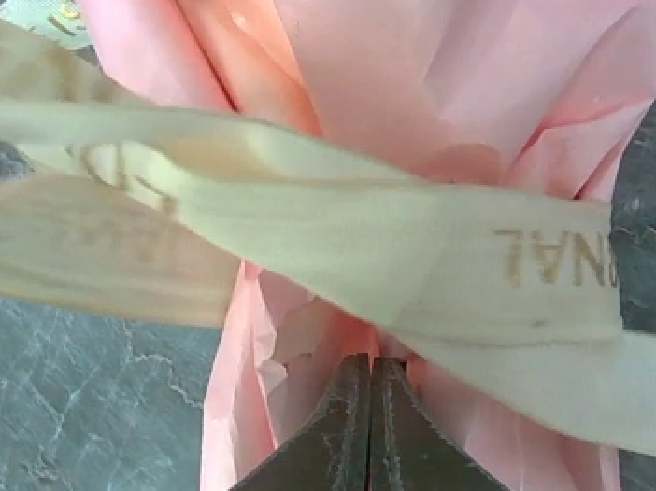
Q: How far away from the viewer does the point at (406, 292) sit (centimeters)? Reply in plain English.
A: Roughly 11.0 centimetres from the viewpoint.
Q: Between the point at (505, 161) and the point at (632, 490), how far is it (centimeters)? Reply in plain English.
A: That's roughly 7.3 centimetres.
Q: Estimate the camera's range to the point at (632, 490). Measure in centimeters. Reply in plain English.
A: It's roughly 14.0 centimetres from the lens.
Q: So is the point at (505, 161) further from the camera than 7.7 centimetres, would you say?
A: yes
